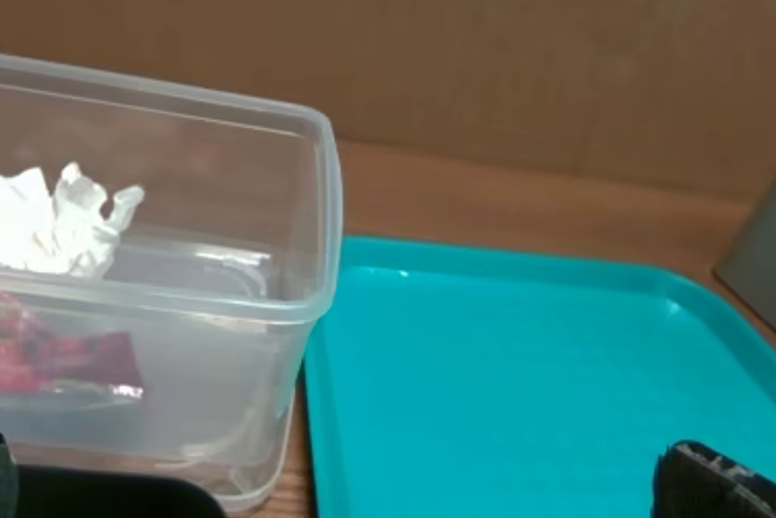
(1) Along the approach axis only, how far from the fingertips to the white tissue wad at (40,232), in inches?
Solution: 8.7 inches.
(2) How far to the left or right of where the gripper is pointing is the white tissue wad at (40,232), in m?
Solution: Left by 0.145 metres.
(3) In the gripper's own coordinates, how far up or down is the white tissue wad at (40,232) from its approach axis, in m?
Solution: Down by 0.072 metres.
